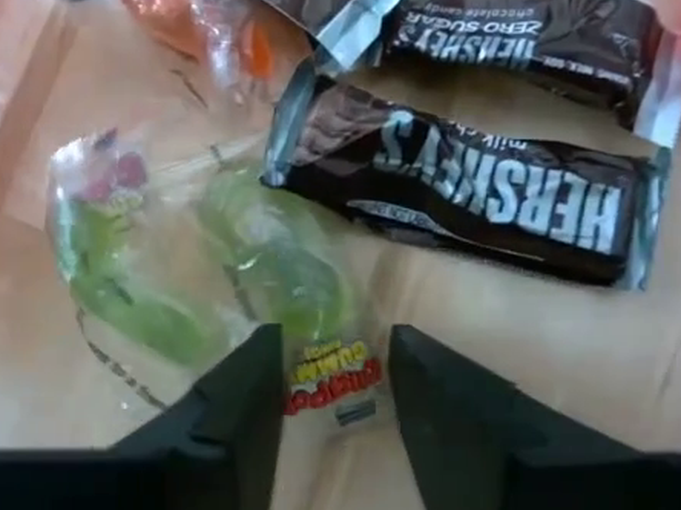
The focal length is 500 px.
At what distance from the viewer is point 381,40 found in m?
0.108

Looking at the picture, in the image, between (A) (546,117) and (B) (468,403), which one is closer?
(B) (468,403)

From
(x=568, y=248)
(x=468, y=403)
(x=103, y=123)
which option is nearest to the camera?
(x=468, y=403)

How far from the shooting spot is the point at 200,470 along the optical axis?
42 mm

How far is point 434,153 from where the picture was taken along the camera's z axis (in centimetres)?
10.6

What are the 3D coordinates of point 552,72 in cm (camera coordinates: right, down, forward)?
(4.2, -3.7, 10.5)

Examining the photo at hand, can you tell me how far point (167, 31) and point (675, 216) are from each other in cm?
12.1

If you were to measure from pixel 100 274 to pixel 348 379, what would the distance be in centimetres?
5.9

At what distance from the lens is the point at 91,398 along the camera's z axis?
0.115 m

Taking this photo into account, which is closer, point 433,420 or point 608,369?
point 433,420

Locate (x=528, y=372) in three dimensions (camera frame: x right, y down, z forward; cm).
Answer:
(3.9, 2.5, 10.6)

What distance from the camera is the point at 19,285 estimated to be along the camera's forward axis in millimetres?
123

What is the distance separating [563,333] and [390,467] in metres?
0.046

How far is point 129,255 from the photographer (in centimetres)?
10.7

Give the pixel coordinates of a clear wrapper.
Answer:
[258,271]

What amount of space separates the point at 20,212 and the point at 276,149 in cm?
7.5

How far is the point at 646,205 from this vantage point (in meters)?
0.103

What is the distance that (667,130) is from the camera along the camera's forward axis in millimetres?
108
